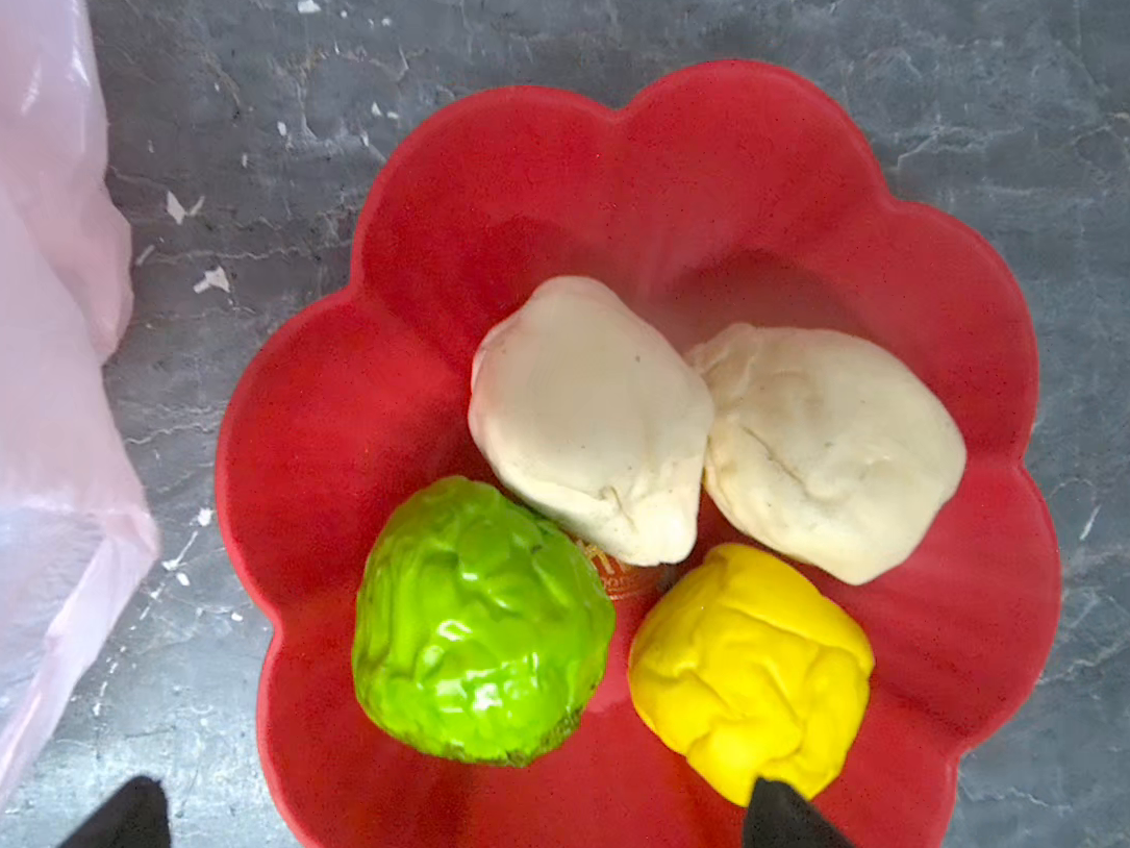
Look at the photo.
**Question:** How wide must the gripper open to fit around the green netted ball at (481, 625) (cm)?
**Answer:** About 6.8 cm

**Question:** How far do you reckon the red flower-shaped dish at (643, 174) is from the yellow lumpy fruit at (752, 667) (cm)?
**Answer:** About 14.0 cm

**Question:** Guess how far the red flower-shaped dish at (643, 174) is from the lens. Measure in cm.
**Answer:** About 21.5 cm

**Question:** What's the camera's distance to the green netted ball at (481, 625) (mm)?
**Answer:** About 171 mm

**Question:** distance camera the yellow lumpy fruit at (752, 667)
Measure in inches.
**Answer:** About 7.8 in

